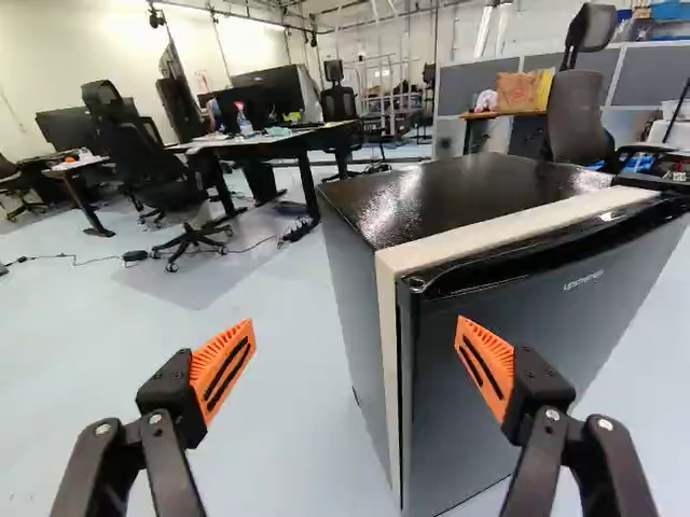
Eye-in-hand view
In this image, the depth of the fridge located at 453,206 is roughly 37 cm.
The picture puts pixel 461,459 at a depth of 49 cm.
Of pixel 279,235 and pixel 320,353, the one in front from the camera's view is pixel 320,353.
